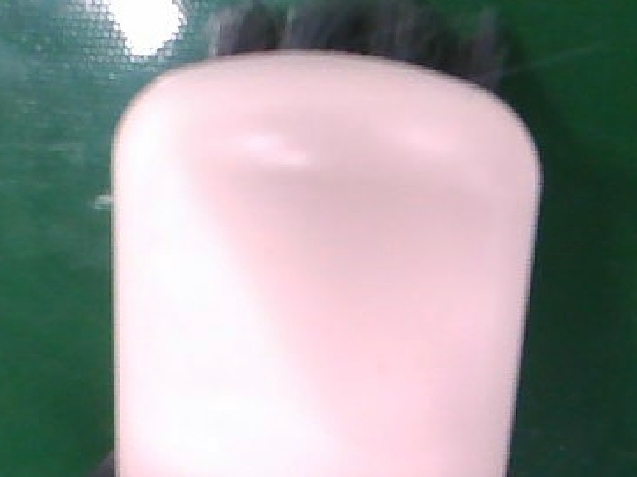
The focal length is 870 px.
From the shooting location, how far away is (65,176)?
13.1 centimetres

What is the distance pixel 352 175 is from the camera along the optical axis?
81 millimetres

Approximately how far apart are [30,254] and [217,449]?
64 mm

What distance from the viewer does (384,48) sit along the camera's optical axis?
0.389 ft

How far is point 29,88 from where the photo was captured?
0.418 feet

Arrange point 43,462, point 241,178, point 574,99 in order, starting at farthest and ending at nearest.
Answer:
point 43,462 → point 574,99 → point 241,178

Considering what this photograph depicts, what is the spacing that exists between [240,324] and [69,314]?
6.4 cm

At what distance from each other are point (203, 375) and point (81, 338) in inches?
2.39

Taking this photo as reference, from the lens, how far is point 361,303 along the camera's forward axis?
0.271 ft

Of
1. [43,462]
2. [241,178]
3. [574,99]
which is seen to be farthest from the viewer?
[43,462]

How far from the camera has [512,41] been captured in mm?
121

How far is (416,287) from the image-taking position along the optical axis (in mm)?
84

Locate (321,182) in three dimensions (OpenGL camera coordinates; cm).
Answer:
(0.0, 0.5, -8.1)

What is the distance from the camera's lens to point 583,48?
12.1cm

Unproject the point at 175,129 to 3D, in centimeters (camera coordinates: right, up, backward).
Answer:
(-1.4, 1.1, -8.5)

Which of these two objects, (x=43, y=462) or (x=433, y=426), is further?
(x=43, y=462)

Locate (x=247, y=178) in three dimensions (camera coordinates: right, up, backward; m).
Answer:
(-0.007, 0.006, -0.082)

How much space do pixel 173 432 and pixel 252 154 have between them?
29mm

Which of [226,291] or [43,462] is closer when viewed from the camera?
[226,291]

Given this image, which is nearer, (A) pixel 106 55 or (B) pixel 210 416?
(B) pixel 210 416

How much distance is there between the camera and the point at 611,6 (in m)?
0.119

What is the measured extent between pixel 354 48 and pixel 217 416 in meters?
0.058
